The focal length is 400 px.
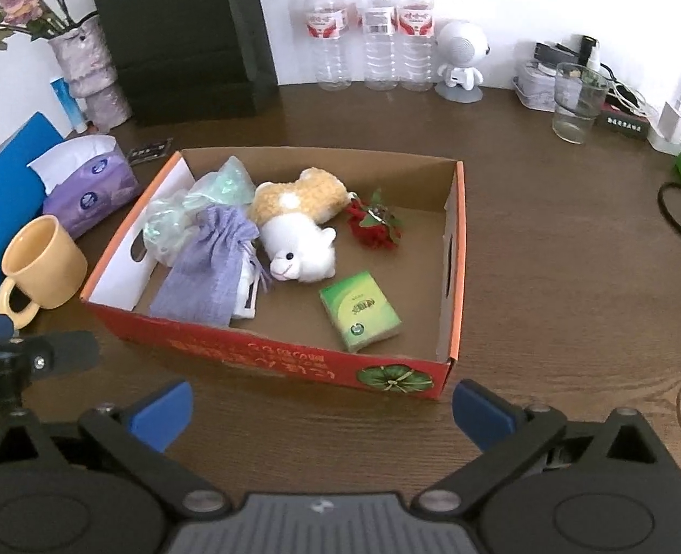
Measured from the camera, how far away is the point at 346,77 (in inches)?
25.52

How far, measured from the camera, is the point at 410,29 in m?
0.539

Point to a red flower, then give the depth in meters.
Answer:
(374, 227), 0.377 meters

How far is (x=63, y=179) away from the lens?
456 mm

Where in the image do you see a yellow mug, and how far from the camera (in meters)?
(41, 269), 0.364 meters

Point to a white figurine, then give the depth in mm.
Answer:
[460,53], 545 mm

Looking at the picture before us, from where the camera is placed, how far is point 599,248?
1.302 ft

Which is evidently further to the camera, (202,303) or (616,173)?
(616,173)

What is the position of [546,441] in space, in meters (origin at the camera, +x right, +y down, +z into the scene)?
(0.043, 0.034, 0.070)

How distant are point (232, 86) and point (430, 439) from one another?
1.882 ft

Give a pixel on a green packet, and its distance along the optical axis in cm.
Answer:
(360, 310), 34.7 cm

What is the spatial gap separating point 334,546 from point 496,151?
1.829ft

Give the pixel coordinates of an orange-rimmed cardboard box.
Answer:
(452, 277)

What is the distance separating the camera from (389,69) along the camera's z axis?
2.043 feet

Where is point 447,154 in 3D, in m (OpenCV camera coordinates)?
(0.146, -0.166, 0.514)

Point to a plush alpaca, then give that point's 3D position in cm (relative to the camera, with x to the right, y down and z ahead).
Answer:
(301, 232), at (-3.6, -4.1, 37.1)

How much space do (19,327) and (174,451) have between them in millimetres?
276

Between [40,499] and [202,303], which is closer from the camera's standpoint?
[40,499]

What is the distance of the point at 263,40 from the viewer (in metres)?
0.597

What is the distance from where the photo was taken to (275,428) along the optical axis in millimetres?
310

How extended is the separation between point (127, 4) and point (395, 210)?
536mm

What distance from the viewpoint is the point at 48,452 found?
0.184 ft

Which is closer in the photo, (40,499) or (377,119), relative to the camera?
(40,499)
